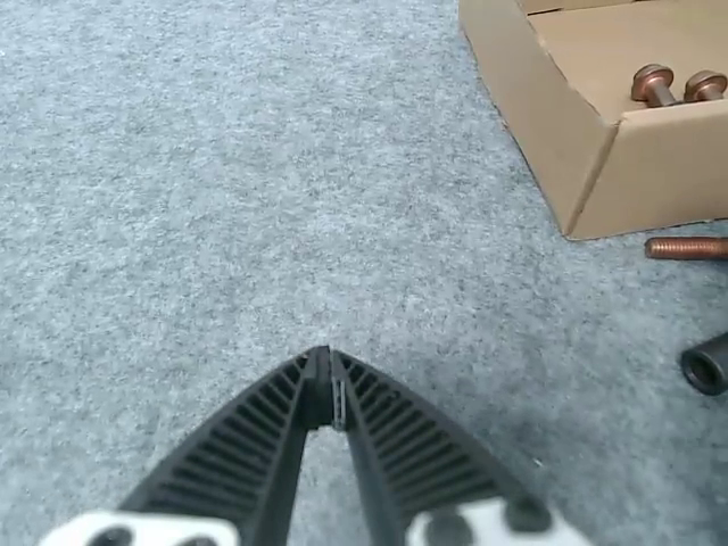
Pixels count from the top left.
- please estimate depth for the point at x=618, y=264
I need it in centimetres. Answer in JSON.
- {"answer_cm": 22.4}
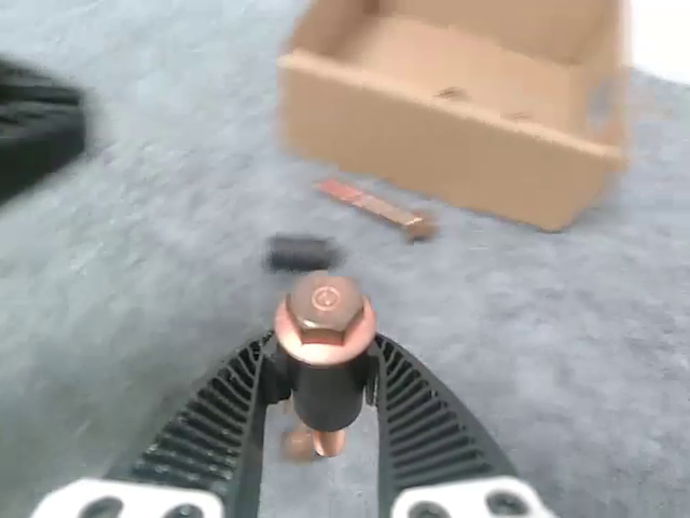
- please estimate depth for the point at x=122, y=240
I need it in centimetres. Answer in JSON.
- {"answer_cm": 26.7}
